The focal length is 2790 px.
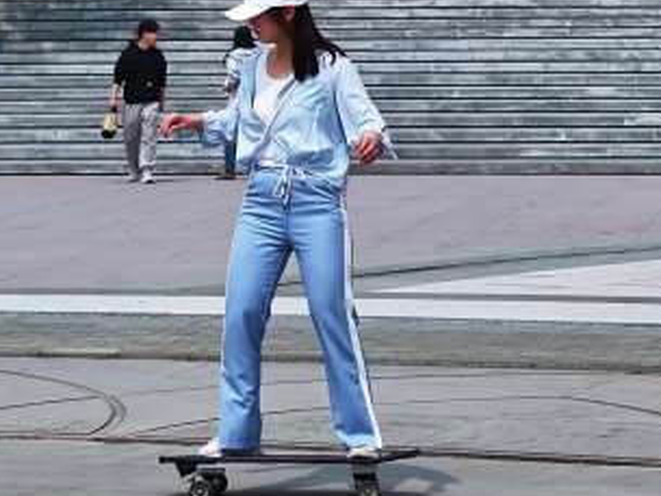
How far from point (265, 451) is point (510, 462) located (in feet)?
3.81

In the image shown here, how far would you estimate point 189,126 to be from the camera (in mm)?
10135

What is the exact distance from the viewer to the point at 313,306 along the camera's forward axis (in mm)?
9750

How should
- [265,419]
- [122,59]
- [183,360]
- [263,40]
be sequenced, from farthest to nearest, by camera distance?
[122,59]
[183,360]
[265,419]
[263,40]

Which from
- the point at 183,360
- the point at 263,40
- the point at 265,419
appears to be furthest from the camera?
the point at 183,360

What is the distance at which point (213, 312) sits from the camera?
53.2ft

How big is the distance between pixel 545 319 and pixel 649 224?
7.77m

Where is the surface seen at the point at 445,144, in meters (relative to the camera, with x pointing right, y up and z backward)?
(1.32, 1.20, -32.12)

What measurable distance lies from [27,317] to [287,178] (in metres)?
6.56

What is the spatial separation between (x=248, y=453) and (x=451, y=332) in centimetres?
547

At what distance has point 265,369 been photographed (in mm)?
13712

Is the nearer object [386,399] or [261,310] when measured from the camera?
[261,310]

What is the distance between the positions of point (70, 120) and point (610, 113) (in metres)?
6.42

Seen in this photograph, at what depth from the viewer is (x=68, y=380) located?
13349mm

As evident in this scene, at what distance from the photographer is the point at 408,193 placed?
27.7m

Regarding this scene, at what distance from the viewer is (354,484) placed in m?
9.79

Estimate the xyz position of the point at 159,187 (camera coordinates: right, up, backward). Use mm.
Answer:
(-1770, 627, -28898)

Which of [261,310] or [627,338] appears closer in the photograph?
[261,310]

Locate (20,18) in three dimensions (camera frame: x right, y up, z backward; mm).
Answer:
(-4271, 3166, -38519)

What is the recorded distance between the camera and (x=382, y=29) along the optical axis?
37.0m

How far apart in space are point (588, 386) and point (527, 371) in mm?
691

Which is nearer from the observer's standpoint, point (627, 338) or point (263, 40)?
point (263, 40)

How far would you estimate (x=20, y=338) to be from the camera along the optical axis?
1494 cm
